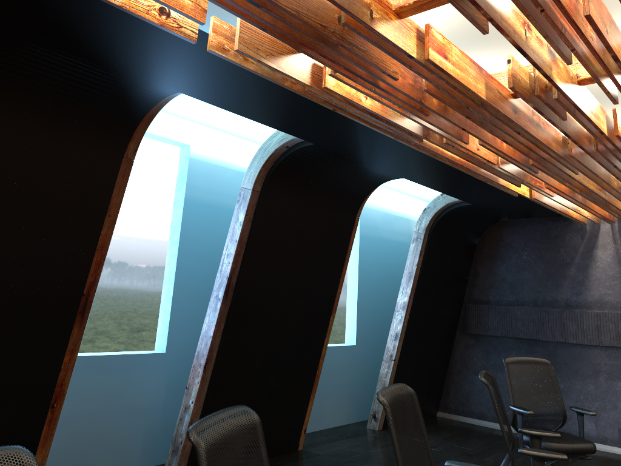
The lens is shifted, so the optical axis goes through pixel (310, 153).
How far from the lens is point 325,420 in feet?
23.5

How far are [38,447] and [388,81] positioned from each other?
366 cm

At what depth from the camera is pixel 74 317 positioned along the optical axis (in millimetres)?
3971

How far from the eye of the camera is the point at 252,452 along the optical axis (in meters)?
2.15

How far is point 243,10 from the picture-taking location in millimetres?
2388

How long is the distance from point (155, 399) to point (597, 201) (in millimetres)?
5173

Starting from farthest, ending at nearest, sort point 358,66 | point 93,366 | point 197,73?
point 93,366 > point 197,73 > point 358,66

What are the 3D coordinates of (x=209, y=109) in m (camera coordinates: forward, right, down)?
(5.68, -1.08, -0.47)

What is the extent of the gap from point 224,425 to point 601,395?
687 centimetres

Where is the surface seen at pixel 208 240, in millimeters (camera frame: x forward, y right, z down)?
(6082, -1168, 999)

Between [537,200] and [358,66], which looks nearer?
[358,66]

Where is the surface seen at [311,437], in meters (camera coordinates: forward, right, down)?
(6.69, 0.01, 3.57)

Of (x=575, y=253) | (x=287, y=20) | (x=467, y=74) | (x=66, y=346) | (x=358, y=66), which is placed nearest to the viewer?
(x=287, y=20)

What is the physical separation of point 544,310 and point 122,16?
23.8 feet

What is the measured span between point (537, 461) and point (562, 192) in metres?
2.96

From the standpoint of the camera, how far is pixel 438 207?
24.4 feet

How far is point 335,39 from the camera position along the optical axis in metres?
2.61

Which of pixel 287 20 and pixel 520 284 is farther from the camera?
pixel 520 284

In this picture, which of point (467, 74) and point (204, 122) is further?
point (204, 122)

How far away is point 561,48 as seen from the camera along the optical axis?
2.60 metres

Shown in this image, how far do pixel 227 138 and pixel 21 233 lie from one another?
3.12m

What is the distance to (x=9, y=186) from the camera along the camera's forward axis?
3537 millimetres

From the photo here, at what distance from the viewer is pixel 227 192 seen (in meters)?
6.39
